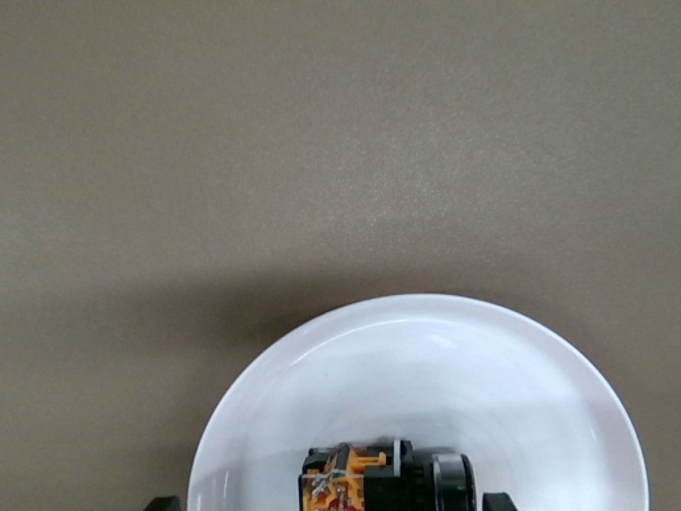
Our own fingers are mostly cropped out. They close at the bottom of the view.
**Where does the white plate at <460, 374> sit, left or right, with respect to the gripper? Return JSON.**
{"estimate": "right"}

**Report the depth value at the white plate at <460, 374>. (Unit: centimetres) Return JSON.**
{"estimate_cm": 21.0}

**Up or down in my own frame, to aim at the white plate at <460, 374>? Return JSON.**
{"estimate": "up"}

